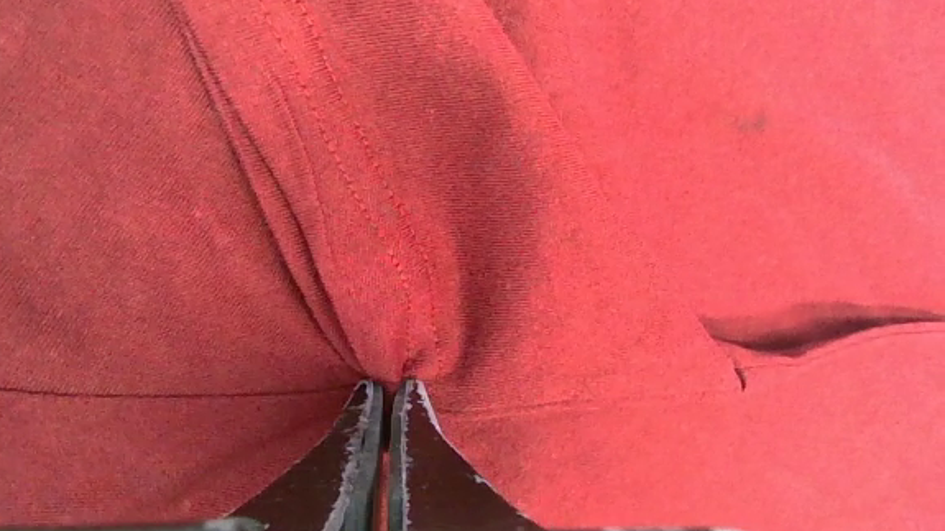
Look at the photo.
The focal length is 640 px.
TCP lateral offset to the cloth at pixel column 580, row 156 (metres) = right 0.04
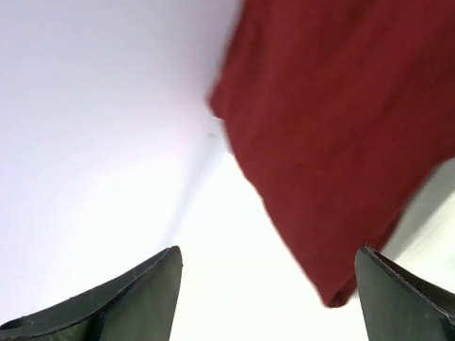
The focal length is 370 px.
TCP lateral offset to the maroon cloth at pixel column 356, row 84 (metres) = right 0.05
